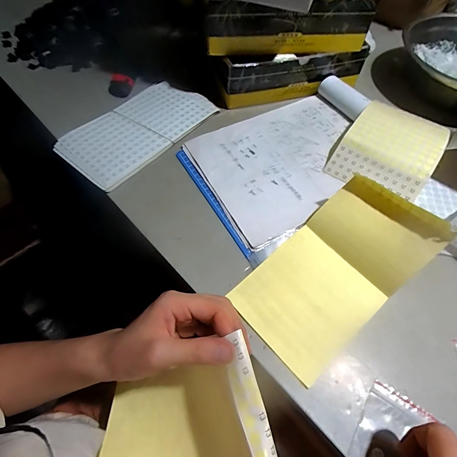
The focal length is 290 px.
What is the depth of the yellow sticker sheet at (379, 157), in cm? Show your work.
Edge pixels: (343, 136), (434, 171)
Physical size ≈ 14.4 cm
Apparent size = sqrt((434 - 343)^2 + (171 - 136)^2) = 97 px
Distance = focal length * physical size / apparent size = 290 * 14.4 / 97 = 43.1 cm
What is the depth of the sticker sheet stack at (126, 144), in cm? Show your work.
Edge pixels: (84, 176), (197, 93)
Physical size ≈ 22.2 cm
Apparent size = sqrt((197 - 84)^2 + (176 - 93)^2) = 140 px
Distance = focal length * physical size / apparent size = 290 * 22.2 / 140 = 46.0 cm
